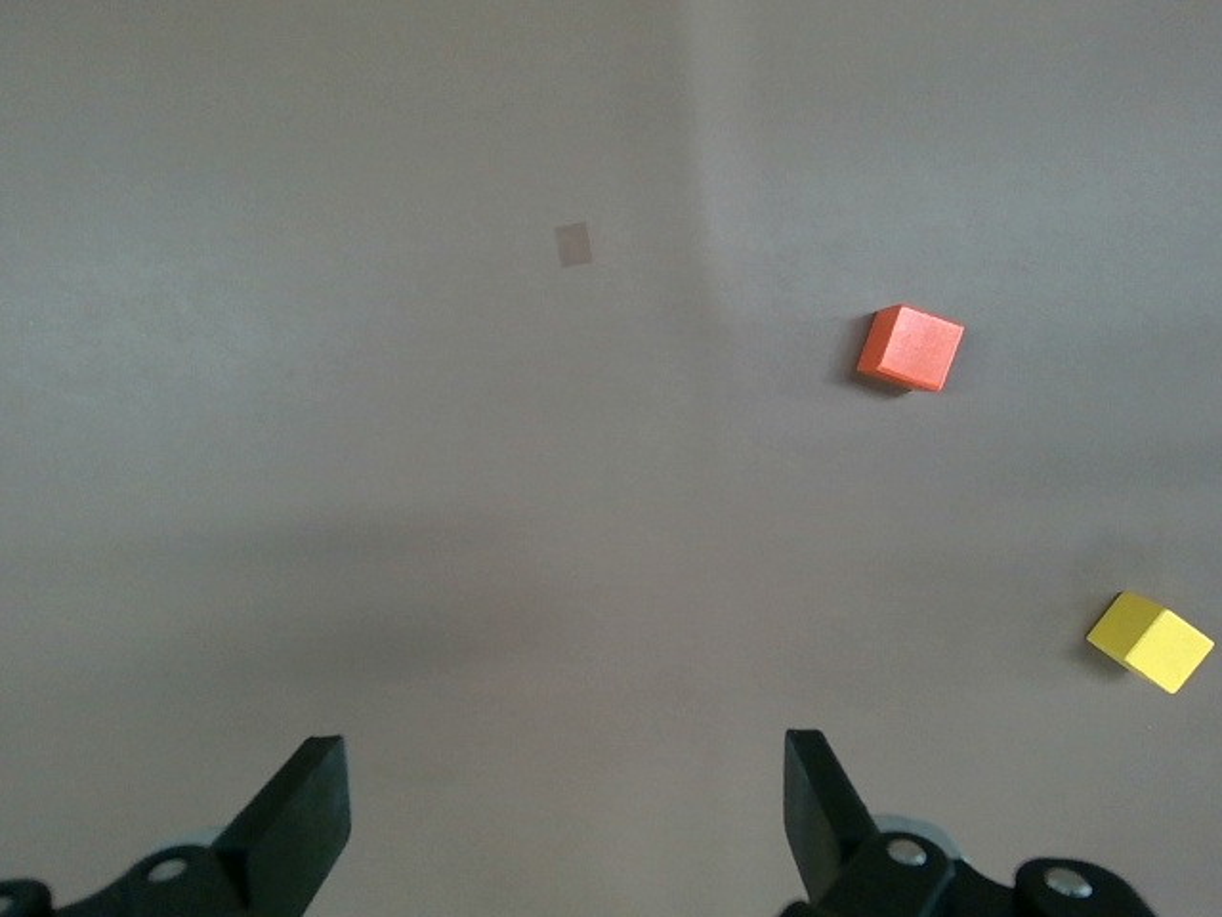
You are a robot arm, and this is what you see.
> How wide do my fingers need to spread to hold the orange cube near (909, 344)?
Somewhere near 0.06 metres.
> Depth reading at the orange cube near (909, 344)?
Looks like 0.52 metres.
